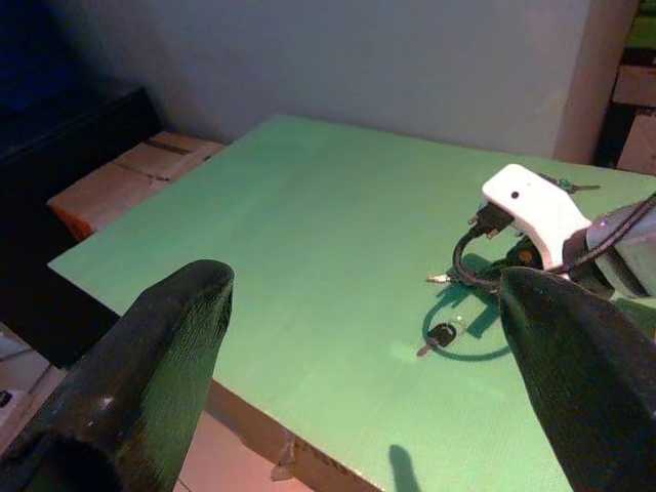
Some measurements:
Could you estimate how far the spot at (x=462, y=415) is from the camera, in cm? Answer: 32 centimeters
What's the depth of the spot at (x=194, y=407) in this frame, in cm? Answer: 8 centimeters
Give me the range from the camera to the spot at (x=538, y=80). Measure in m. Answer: 0.50 meters
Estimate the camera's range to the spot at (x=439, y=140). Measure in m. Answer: 0.63 meters
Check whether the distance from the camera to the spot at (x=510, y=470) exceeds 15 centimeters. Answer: Yes
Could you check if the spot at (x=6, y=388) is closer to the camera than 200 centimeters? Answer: Yes
